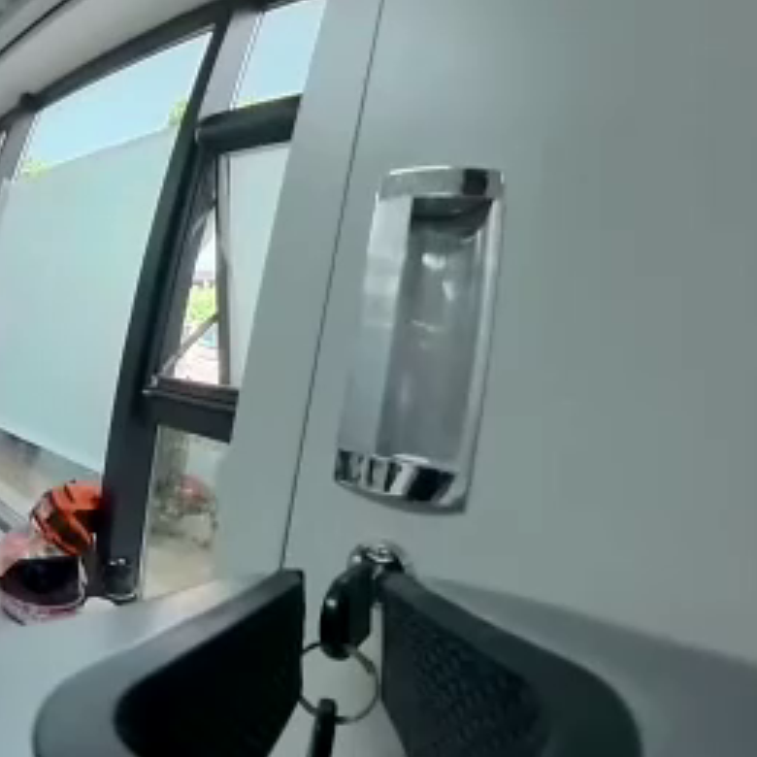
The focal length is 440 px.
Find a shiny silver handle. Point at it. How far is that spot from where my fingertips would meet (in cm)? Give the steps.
Where the fingertips would meet: pixel (322, 568), depth ≈ 10.7 cm
Shiny silver handle: pixel (420, 342), depth ≈ 12.9 cm
Ahead = object depth - fingertip depth = 12.9 - 10.7 = 2.2 cm
Right of the fingertips ≈ 2.8 cm
Down from the fingertips ≈ -5.9 cm
Straight-line distance = √(ahead² + right² + down²) = √(2.2² + 2.8² + (-5.9)²) = 6.9 cm
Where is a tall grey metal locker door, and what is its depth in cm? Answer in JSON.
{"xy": [738, 266], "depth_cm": 9.4}
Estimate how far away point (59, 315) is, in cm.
150.4
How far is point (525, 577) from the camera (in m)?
0.106
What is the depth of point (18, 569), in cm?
93.7
